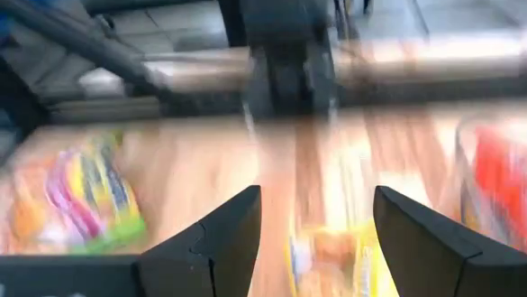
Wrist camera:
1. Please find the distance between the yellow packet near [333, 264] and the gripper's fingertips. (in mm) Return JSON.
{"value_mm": 124}
